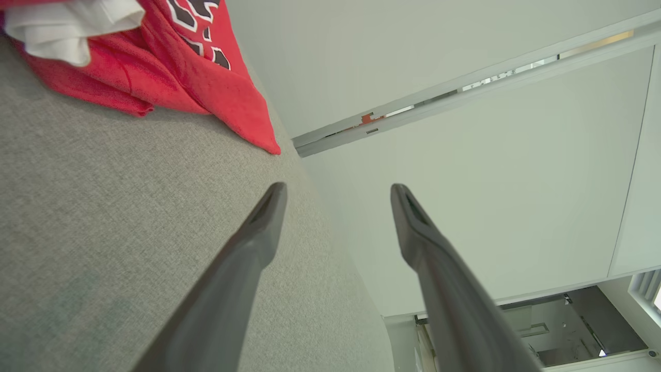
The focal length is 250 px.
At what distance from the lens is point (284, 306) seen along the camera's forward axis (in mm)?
275

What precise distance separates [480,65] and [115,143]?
0.764 m

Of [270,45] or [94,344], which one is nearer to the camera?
[94,344]

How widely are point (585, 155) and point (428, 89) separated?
54.6 cm

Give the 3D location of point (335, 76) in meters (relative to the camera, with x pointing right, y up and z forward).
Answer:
(0.012, 0.274, 0.683)

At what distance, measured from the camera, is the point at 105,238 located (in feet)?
0.464

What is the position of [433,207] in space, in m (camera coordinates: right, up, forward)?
(0.358, -0.104, 0.877)

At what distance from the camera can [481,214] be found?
0.879 meters

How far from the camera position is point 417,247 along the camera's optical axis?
80 mm

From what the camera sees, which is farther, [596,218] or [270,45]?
[596,218]

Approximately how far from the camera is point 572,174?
773 mm

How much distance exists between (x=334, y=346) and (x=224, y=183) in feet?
0.927

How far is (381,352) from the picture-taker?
594 mm

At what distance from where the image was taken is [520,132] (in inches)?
28.47

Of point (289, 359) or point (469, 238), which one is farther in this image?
point (469, 238)

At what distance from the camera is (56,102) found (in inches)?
5.27

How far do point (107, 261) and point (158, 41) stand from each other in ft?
0.446

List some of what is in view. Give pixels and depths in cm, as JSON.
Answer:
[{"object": "garment", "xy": [196, 66], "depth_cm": 17.6}]
